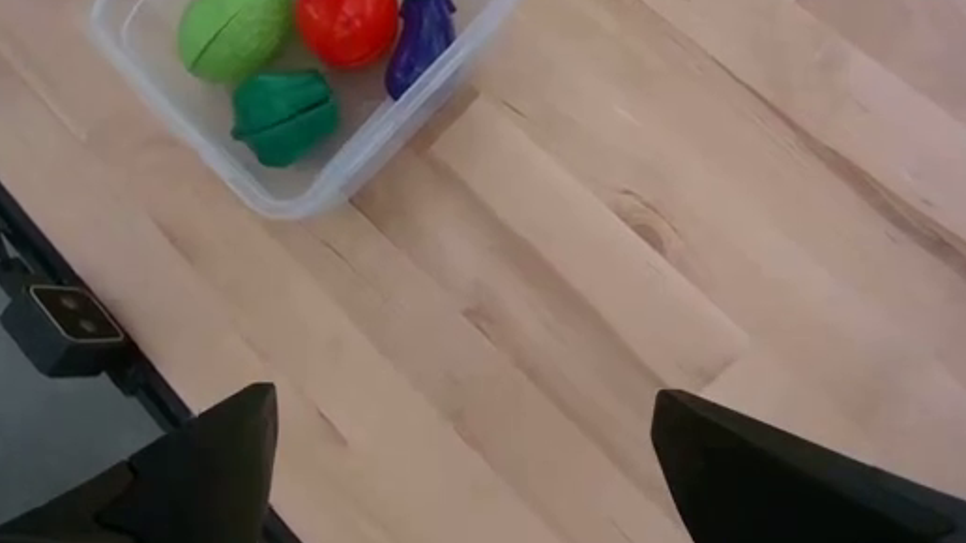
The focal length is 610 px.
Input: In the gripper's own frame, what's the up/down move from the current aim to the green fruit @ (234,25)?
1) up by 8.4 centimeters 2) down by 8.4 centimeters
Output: 1
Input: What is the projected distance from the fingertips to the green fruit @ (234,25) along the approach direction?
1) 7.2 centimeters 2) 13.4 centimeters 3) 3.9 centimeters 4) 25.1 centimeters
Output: 4
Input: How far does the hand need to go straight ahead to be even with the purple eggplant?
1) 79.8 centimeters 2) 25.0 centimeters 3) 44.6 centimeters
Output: 2
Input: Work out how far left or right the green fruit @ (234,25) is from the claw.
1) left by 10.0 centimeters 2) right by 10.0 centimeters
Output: 1
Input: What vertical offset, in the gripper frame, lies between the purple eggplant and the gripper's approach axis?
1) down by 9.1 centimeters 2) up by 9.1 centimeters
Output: 2
